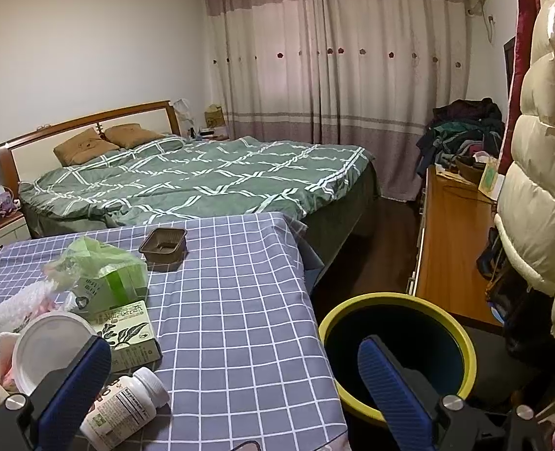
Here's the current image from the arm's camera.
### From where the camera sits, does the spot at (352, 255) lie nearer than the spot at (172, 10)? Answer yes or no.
yes

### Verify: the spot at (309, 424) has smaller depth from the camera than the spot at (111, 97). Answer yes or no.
yes

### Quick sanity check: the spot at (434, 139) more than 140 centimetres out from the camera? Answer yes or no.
yes

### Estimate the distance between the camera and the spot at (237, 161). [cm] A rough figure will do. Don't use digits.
one hundred eighty-eight centimetres

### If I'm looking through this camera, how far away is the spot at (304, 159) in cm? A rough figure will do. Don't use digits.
one hundred eighty-four centimetres

